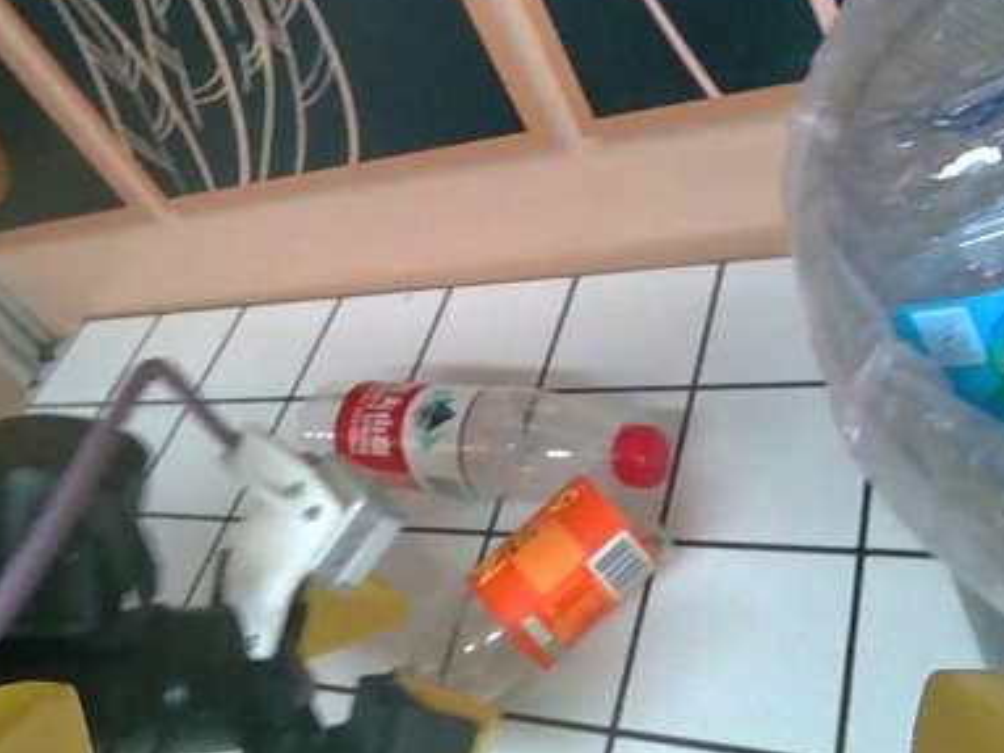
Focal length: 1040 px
Am I right that the bottle @ (452, 442) is wider than 10 centimetres?
Answer:
Nope
